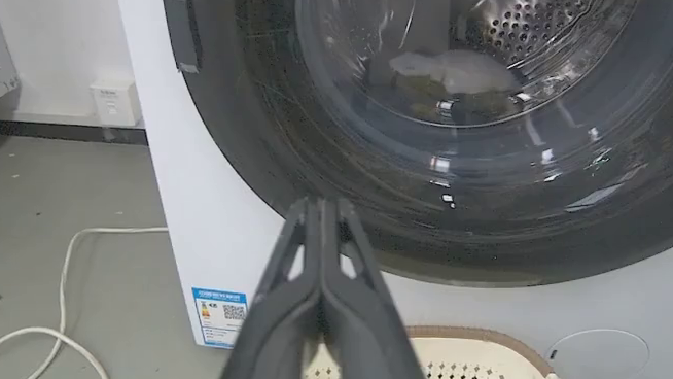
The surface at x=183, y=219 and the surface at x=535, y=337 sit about 41.9 cm from each other.
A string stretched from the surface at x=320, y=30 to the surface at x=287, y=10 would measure 3.5 cm.
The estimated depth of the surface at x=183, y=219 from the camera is 54.8 cm.
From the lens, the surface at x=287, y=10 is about 40.5 cm away.
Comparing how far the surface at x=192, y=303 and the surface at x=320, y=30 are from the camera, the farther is the surface at x=192, y=303.
